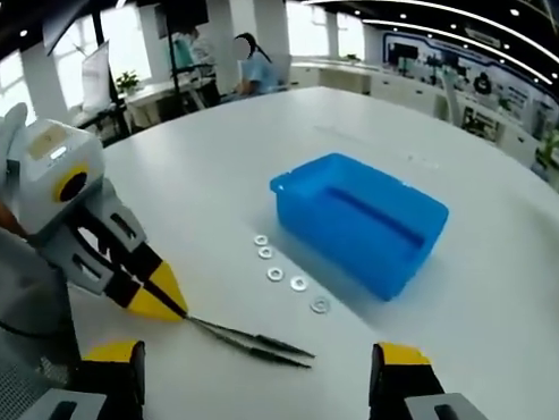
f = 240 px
Of the two, the container at pixel (x=362, y=217) and pixel (x=213, y=255), which is closest to the camera?
(1) pixel (x=213, y=255) (2) the container at pixel (x=362, y=217)
=> (1)
How far would I have to move to get from pixel (x=210, y=90) to the container at pixel (x=362, y=217) in a straight line?
(1) 516.0 centimeters (2) 239.6 centimeters (3) 51.7 centimeters (4) 111.2 centimeters
=> (2)
How far is pixel (x=213, y=255) to pixel (x=107, y=274)?
(1) 11.7 centimeters (2) 24.5 centimeters (3) 108.0 centimeters (4) 51.5 centimeters
=> (1)
